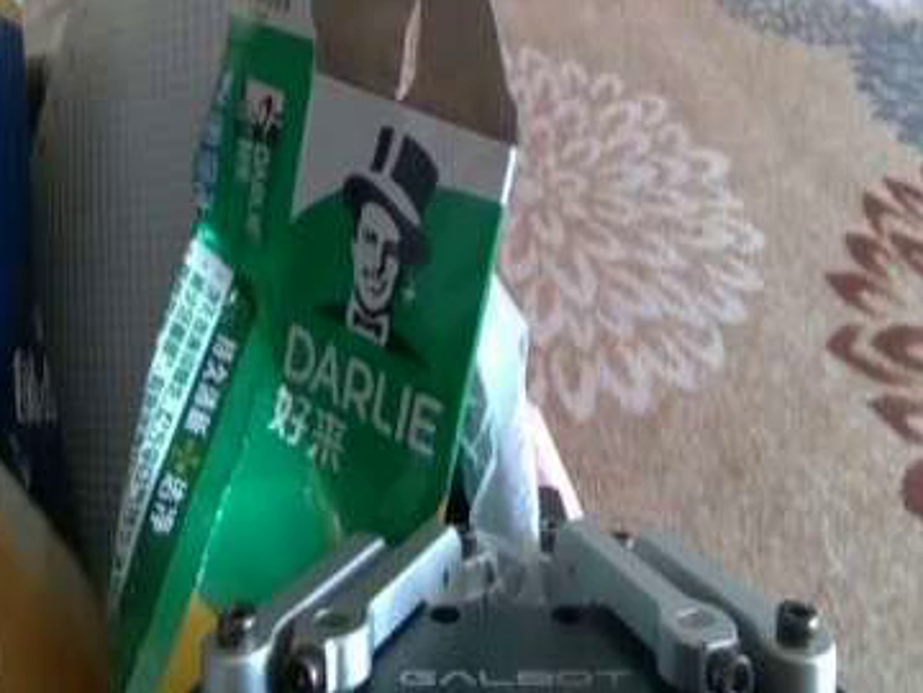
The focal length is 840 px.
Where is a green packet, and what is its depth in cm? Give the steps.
Location: (301, 409)
Edges: (169, 303), (471, 364)
Size in pixels = √((471 - 169)² + (364 - 303)²) = 308 px
Physical size ≈ 5.9 cm
Distance = focal length × physical size / size in pixels = 840 × 5.9 / 308 = 16.1 cm
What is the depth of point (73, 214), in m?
0.200
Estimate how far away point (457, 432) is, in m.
0.152
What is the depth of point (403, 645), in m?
0.127
